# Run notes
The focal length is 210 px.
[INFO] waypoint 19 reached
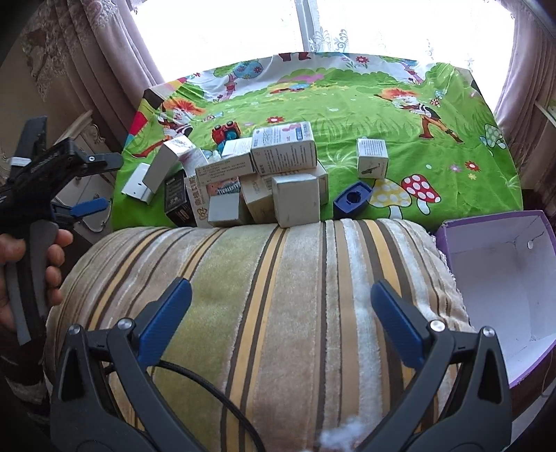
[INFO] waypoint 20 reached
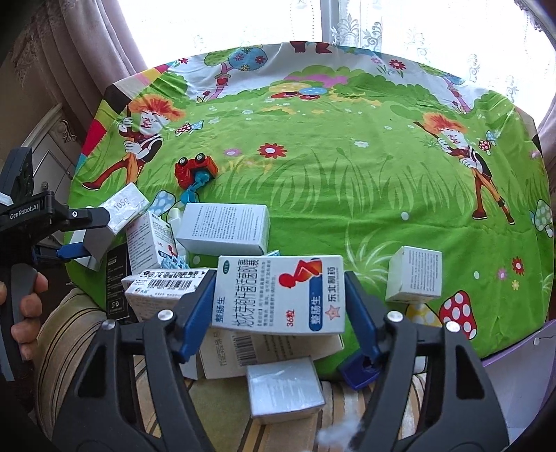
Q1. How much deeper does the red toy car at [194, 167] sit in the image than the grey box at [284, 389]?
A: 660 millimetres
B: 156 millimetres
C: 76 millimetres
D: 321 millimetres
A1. B

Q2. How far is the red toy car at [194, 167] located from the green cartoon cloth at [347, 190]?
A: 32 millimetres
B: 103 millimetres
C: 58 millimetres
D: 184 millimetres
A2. D

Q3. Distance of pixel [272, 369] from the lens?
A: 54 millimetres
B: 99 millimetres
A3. B

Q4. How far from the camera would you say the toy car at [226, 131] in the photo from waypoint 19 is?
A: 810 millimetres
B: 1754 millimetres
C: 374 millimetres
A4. C

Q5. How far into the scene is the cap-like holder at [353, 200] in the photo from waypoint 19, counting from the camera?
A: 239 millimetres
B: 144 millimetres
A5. A

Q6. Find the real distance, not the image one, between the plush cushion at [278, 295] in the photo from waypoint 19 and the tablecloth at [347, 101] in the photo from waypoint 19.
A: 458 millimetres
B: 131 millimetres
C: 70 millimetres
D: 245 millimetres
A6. A

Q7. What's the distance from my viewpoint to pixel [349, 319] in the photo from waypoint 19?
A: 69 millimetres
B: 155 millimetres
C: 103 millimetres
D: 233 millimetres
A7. C

